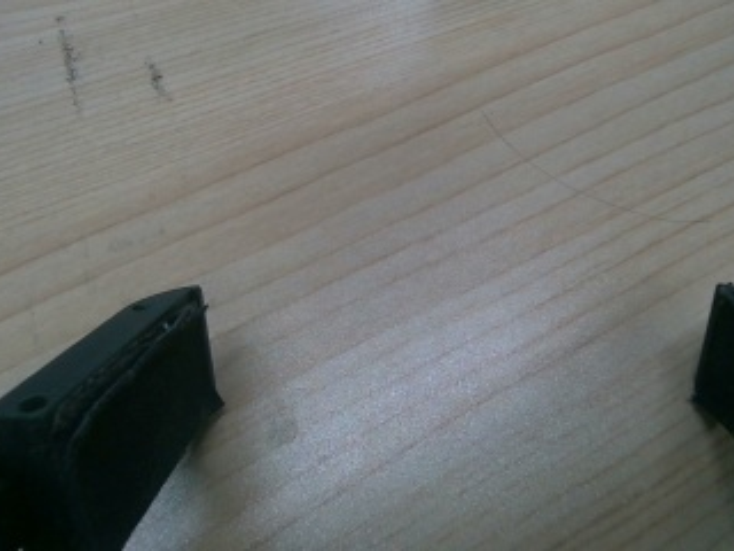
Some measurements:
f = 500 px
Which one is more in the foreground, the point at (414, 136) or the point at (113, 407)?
the point at (113, 407)
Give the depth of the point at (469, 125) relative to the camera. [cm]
13.6 centimetres
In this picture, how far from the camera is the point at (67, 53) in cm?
15.0 centimetres
